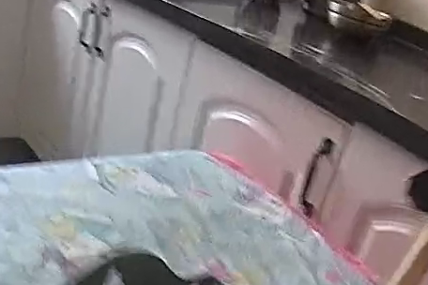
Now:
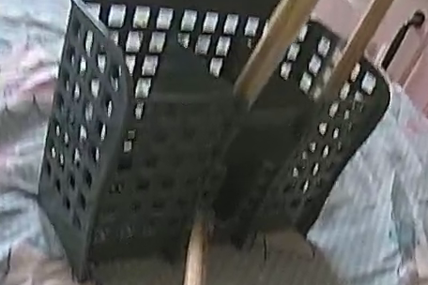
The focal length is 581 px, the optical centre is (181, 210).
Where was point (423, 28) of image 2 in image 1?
[333, 155]
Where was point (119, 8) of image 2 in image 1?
out of view
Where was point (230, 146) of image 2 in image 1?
out of view
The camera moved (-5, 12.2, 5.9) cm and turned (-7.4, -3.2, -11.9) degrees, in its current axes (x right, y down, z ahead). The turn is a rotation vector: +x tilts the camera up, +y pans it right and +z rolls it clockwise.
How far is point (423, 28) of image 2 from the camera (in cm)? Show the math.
Same point in image 1: (333, 155)
Lens distortion: too large to triangulate
Estimated depth ~ 73.2 cm
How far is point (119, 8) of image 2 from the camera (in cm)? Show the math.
Same point in image 1: out of view, so can't triangulate
Estimated depth ~ 27.8 cm
